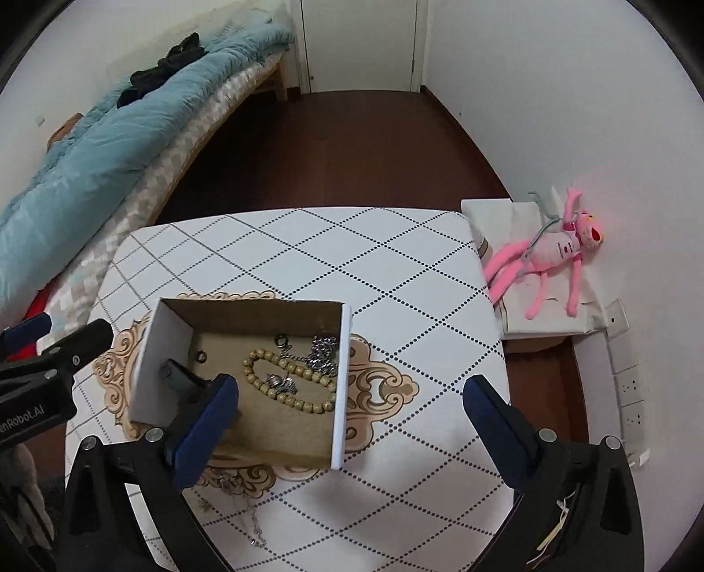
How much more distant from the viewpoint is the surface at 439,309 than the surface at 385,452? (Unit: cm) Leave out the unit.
6.5
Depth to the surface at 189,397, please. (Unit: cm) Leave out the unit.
18.6
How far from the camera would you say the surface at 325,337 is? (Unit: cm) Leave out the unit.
25.3
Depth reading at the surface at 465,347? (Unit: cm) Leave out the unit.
25.4
